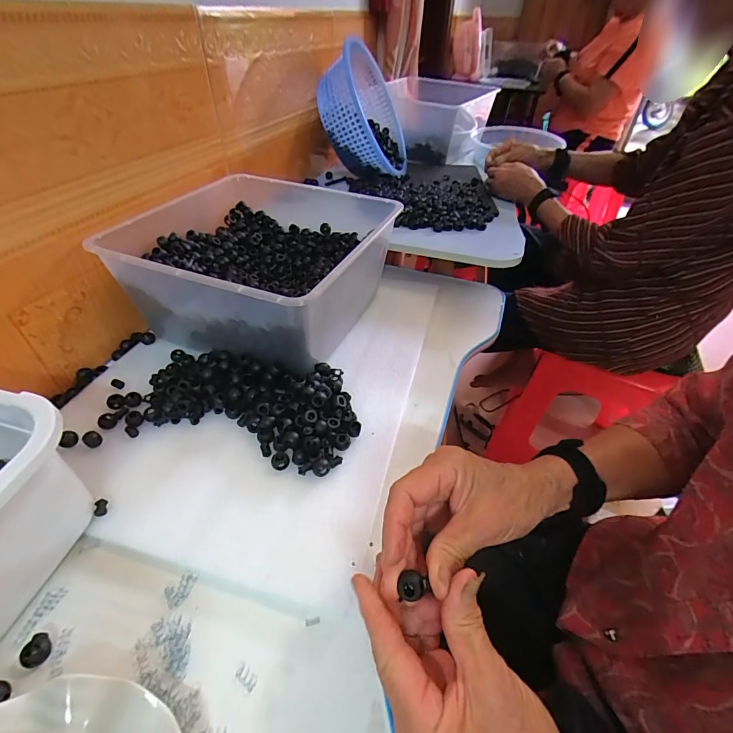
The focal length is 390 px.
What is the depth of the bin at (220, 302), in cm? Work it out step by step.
Edges: (84, 242), (374, 298)
Actual size ≈ 41.6 cm
Apparent size = √((374 − 84)² + (298 − 242)²) = 295 px
Distance = focal length × actual size ÷ apparent size = 390 × 41.6 ÷ 295 = 55.0 cm
